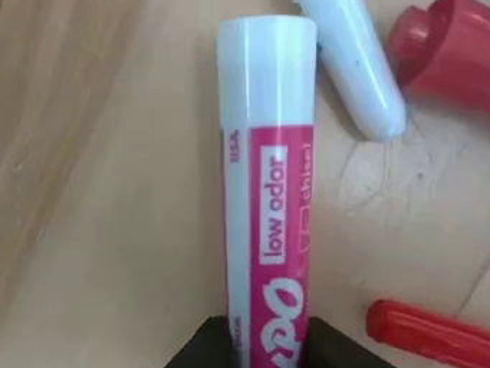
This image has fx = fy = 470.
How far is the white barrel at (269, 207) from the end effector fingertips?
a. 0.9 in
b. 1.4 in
b. 1.4 in
